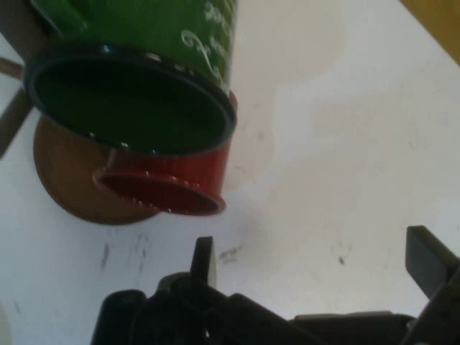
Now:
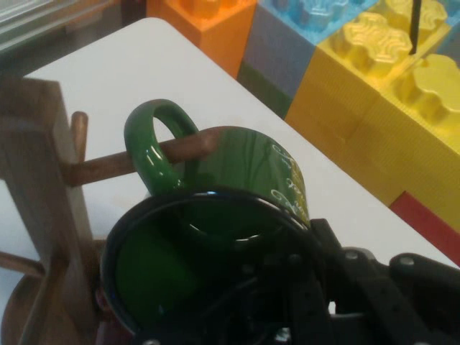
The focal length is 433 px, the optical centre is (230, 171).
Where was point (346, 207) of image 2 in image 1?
[407, 63]
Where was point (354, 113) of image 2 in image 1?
out of view
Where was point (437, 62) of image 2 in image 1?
out of view
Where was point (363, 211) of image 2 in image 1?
[427, 70]
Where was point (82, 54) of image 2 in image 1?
out of view
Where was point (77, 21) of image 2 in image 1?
out of view
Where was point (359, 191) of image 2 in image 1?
[428, 46]
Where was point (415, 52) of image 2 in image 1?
out of view
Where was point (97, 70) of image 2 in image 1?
out of view
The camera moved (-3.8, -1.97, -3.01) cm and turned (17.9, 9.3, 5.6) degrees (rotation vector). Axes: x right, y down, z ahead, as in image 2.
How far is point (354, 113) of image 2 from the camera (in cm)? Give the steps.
In image 1: out of view, so can't triangulate
Depth by eye ≈ 86.2 cm
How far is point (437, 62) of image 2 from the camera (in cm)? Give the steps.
In image 1: out of view, so can't triangulate
Depth by eye ≈ 82.5 cm
